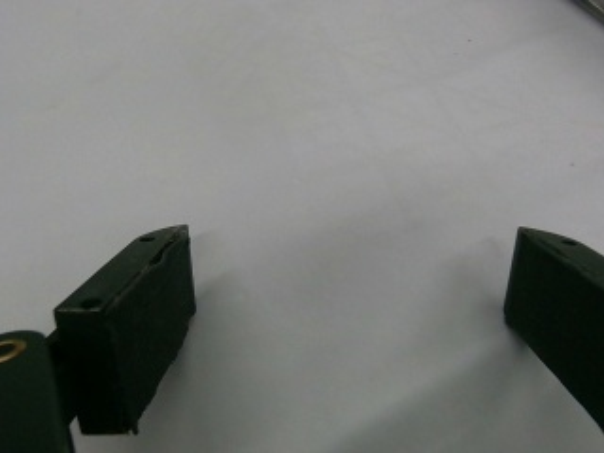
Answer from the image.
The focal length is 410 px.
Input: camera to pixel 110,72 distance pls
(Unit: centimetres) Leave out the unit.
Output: 15.4
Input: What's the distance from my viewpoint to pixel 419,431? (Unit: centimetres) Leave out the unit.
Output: 9.7
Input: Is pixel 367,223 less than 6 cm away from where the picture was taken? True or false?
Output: false
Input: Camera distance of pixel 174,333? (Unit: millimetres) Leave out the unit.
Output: 83
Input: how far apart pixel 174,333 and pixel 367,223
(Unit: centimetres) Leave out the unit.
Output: 6.6
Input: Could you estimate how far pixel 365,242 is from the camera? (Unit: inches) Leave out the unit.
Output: 4.8
